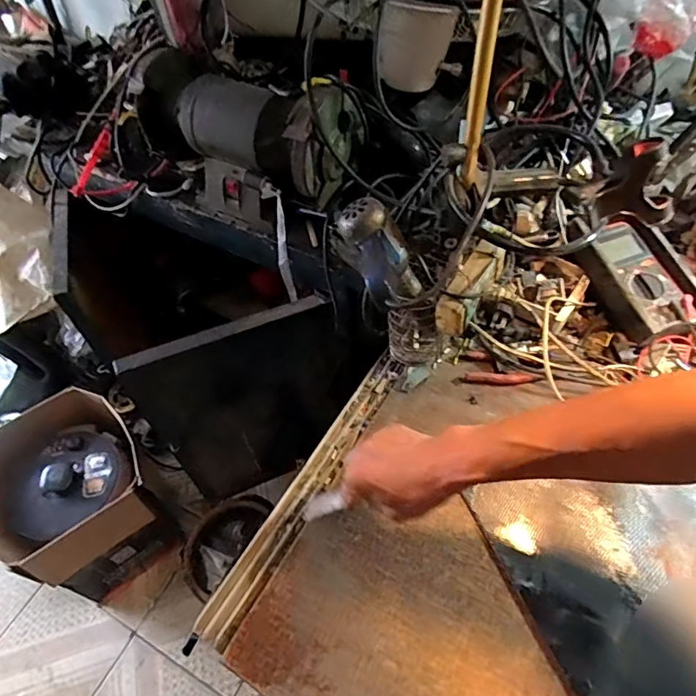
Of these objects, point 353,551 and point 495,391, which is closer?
point 353,551

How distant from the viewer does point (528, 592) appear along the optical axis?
0.501 meters

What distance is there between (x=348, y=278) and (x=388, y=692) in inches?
21.60

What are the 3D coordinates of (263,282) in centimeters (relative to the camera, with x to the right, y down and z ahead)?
(-20.0, -15.5, 114.9)

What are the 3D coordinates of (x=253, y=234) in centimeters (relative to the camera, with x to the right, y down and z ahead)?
(-16.7, -20.0, 85.2)

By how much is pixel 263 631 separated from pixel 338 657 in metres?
0.078

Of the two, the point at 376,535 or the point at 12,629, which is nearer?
the point at 376,535

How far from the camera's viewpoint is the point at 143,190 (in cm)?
93.1

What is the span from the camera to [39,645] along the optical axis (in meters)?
1.166

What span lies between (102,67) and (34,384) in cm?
90.2

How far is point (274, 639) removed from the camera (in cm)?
48.2

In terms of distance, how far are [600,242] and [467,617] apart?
53.2 cm

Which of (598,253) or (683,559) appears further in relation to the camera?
(598,253)

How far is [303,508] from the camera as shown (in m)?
0.573

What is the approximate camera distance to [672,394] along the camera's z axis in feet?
1.143

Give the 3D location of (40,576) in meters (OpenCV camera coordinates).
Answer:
(-0.636, 0.474, 1.005)

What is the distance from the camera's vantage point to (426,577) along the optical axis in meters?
0.516

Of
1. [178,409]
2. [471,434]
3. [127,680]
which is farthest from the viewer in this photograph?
[127,680]

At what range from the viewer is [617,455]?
0.363 metres

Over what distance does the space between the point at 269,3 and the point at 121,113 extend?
36.2 cm

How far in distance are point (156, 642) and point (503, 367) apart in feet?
3.541

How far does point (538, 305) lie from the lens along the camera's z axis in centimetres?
69.3

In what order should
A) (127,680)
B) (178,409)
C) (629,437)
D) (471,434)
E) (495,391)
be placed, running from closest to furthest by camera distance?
(629,437) < (471,434) < (495,391) < (178,409) < (127,680)
